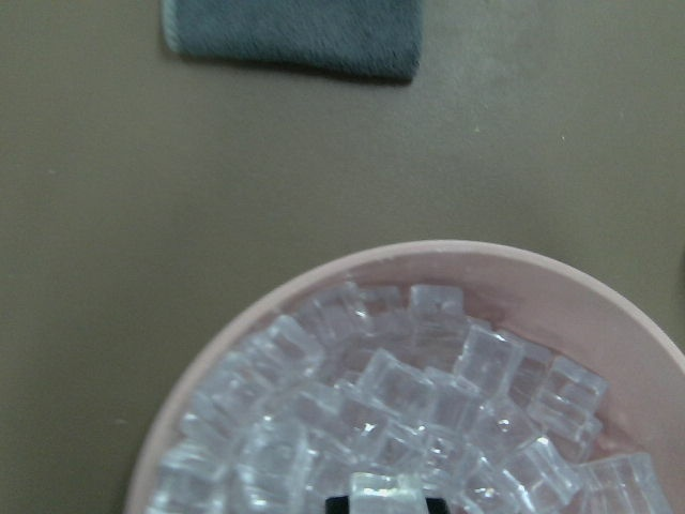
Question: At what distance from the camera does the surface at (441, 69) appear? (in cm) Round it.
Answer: about 26 cm

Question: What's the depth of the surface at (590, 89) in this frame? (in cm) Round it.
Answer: about 26 cm

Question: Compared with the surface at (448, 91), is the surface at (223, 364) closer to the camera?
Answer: yes

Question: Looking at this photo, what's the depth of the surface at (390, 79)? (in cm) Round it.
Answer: about 25 cm

